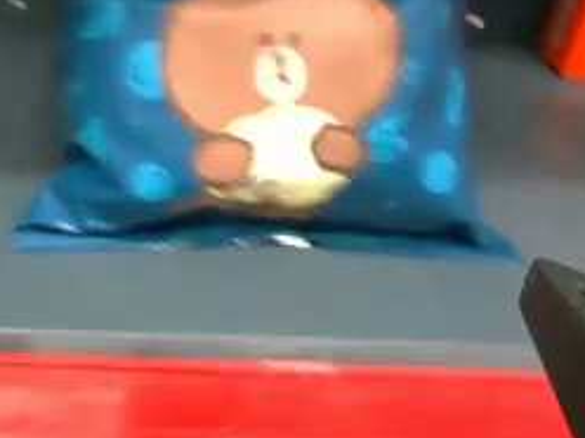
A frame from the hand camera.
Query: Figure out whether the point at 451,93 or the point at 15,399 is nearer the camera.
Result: point at 15,399
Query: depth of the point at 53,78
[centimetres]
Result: 43.7
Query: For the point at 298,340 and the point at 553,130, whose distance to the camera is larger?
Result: point at 553,130
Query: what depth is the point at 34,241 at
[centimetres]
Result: 30.6
